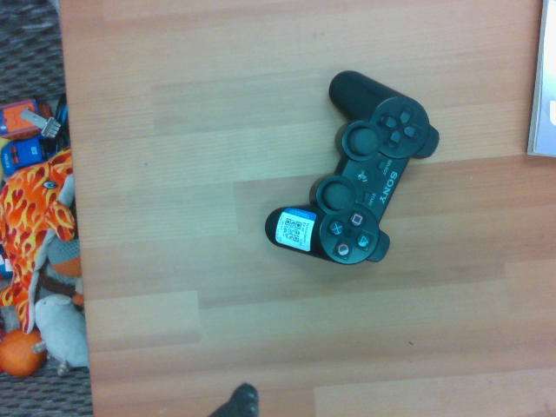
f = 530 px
Is the black gamepad at [356, 204] less than 50 cm out from the lens?
Yes.
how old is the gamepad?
Can't tell from a photo.
I'd like the distance from the camera to the point at [293, 230].
35.6 cm.
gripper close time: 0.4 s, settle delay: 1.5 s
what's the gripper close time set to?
The gripper close time is 0.4 s.
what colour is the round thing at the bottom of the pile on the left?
It's orange.
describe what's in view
A Sony game controller with a QR code sticker lies on a wooden surface, with a pile of toys and other items off its left side and part of a flat object at the right edge.
Report the depth value at the point at [152, 130].
40.1 cm.
How long would a straight line from the black gamepad at [356, 204] to the point at [293, 230] be?
4.6 cm.
